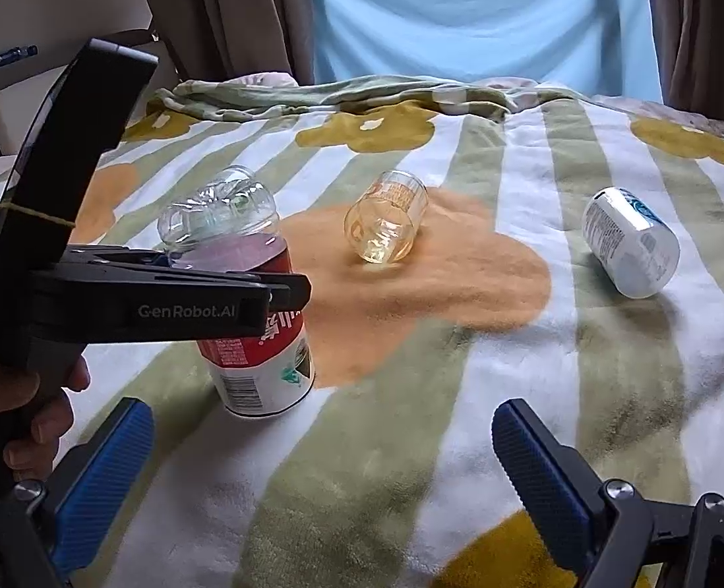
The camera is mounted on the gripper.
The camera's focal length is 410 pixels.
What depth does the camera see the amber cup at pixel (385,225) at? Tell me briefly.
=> Somewhere near 33.5 cm.
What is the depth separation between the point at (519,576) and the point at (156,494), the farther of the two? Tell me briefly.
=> The point at (156,494) is 4.6 cm farther back.
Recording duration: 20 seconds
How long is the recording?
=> The recording is 20 seconds long.
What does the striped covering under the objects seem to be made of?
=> It seems to be made of a soft, fuzzy fabric.
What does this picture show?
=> It shows several plastic containers on a striped, flowered blanket, with black gripper parts in the foreground.
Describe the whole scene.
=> A bed is covered with a green and white striped blanket decorated with large orange and yellow flowers, and several containers rest on it. On the left, a hand is holding a black gripper by a container with a red and white label, and two blue-padded gripper fingers show at the bottom. Dark curtains and a light blue cloth hang in the background.
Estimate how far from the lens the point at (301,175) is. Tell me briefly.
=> Its depth is about 52.6 cm.
